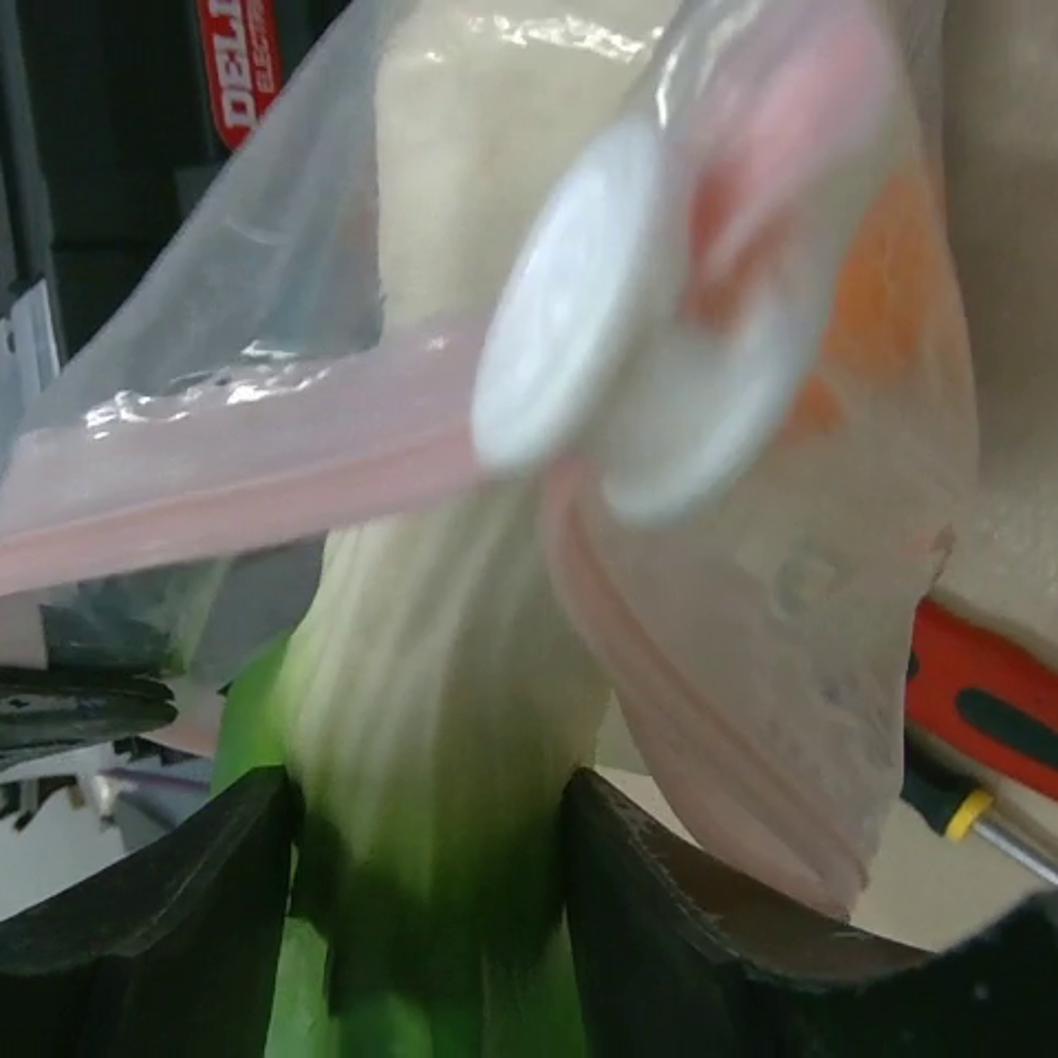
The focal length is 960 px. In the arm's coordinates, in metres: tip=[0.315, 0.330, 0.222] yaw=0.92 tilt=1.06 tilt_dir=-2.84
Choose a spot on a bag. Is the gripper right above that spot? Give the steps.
Bag: pixel (706, 364)
Going straight down, the gripper lands at: (1042, 580)
Offset right in the image ~ 0.041 m, ignoring height (the point only appears left of the landing spot because of the viewpoint)
Offset up in the image ~ 0.062 m
Image right, in the arm's axes = (cos(yaw), sin(yaw)) = (cos(0.92), sin(0.92)) = (0.606, 0.796)
Image up, in the arm's axes = (-sin(yaw), cos(yaw)) = (-0.796, 0.606)
Move = offset right * image right + offset up * image up = 0.041 * (0.606, 0.796) + 0.062 * (-0.796, 0.606) = (-0.025, 0.070) m
New position = tip + move = (0.315, 0.330) + (-0.025, 0.070) = (0.290, 0.400) m
Distance to move = sqrt((-0.025)**2 + 0.070**2) = 0.074 m
Lined up (within 0.02 m)? 0.074 >= 0.02, so no
